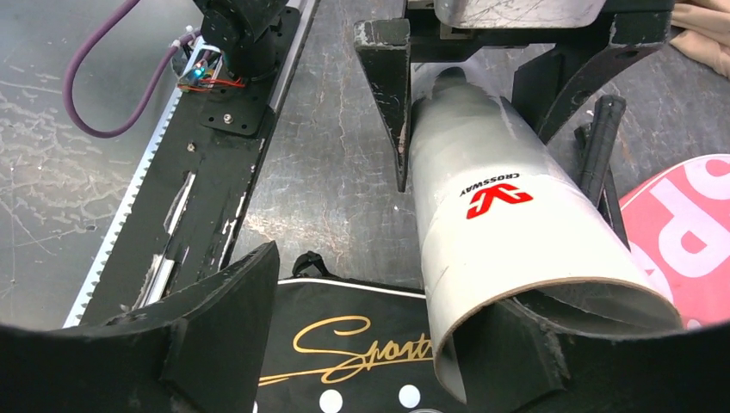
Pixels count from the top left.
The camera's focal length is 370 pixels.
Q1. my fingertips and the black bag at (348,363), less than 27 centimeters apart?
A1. yes

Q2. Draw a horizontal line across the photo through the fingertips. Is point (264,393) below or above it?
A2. below

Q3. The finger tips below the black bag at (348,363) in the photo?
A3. no

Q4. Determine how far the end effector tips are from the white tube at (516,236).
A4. 6.8 centimeters

